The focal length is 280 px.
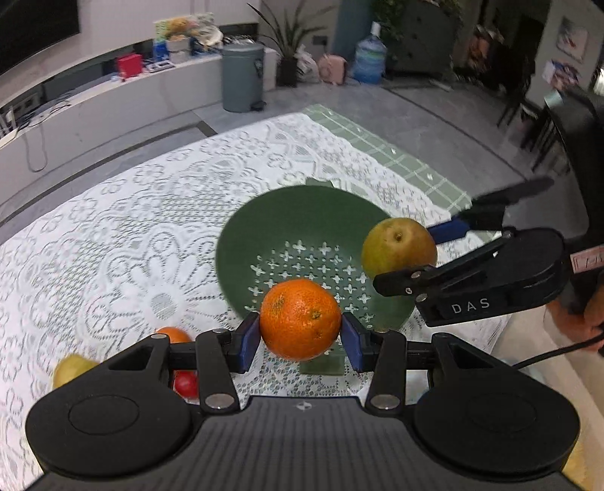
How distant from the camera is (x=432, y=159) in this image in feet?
4.623

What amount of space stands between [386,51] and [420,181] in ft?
7.265

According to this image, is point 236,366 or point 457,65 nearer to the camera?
point 236,366

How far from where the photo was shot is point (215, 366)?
0.255 feet

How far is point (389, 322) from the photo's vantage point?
0.256 metres

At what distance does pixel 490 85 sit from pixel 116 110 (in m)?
5.186

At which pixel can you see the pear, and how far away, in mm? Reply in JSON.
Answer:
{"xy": [398, 247], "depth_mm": 194}

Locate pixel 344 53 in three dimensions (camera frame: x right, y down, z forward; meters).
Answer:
(0.379, -1.850, 2.127)

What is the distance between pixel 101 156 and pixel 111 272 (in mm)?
1314

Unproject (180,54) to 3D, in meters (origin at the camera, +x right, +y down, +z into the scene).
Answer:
(-0.743, -1.194, 1.278)

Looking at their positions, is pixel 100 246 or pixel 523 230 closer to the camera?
pixel 523 230

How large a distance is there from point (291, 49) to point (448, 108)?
1.497 metres

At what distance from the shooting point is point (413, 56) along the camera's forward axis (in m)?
2.221

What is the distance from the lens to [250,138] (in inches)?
21.03

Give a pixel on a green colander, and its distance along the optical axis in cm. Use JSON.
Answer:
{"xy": [242, 242], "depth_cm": 30.0}

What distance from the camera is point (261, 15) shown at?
142.8cm

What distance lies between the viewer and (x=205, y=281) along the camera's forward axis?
0.324 meters

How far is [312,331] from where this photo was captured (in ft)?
0.427

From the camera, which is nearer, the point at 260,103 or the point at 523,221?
the point at 523,221
